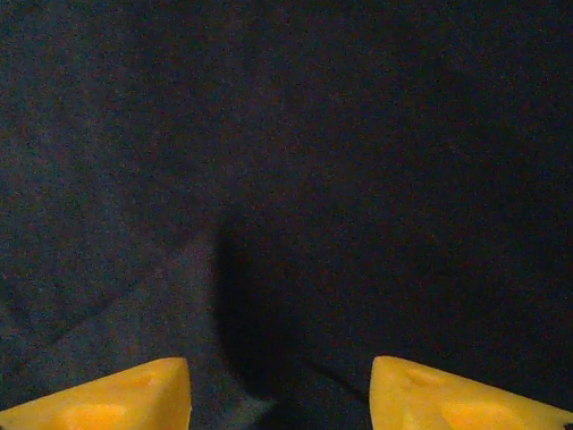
Question: I'd like to know which is nearer the camera: the point at (545, 100) or the point at (138, 219).
Answer: point at (545, 100)

Question: Estimate the distance from the camera to the point at (516, 296). Give it in m. Number only.
Answer: 0.092

Question: Can you see whether the point at (253, 249) or the point at (477, 237) is farther from the camera?
Answer: point at (253, 249)

Question: From the camera, how far is the point at (308, 246)? Give it in m. Number only.
Answer: 0.110

Question: how far between the point at (138, 219) and the point at (473, 67)
Give it in m. Number only.
Answer: 0.100

Question: For this image, determine the depth of the point at (473, 67). Give it in m. Number only.
Answer: 0.084

Question: Now find how far the point at (545, 100) is from the point at (253, 249). Give it in m. Number only.
Answer: 0.074

